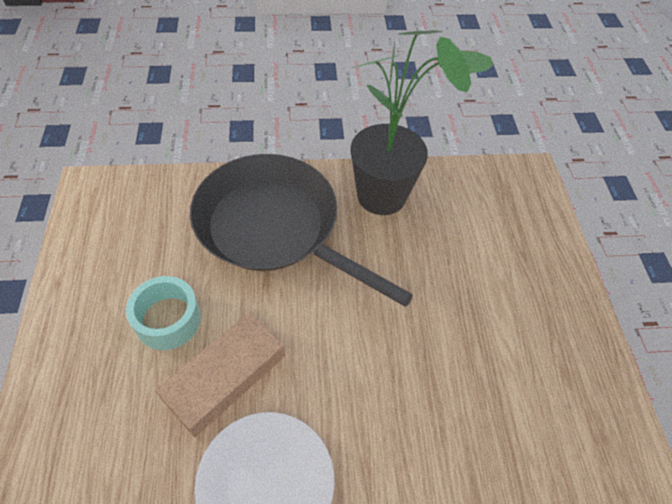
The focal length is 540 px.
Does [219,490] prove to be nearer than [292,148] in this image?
Yes

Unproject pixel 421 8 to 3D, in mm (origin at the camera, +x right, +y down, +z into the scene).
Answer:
(409, -1167, 2609)

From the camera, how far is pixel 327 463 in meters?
0.69

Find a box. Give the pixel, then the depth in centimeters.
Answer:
(221, 374), 73.2 centimeters

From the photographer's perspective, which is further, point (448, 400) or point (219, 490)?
point (448, 400)

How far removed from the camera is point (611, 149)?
211.6 cm

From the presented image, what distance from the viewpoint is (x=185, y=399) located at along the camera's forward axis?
2.331ft

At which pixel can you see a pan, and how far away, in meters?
(274, 217), 0.928 meters

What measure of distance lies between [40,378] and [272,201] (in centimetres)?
44.4

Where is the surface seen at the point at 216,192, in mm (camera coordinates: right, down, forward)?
(-206, -102, 936)

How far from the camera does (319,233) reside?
910 mm

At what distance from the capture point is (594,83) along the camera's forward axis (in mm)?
2340

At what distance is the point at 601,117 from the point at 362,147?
5.714ft

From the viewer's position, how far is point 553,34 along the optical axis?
2.53m

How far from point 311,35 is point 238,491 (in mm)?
2187

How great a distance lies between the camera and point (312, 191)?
0.95 meters

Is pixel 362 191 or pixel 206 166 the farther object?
pixel 206 166

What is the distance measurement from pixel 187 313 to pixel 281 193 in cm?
29.1

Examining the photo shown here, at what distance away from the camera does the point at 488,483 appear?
0.70 metres
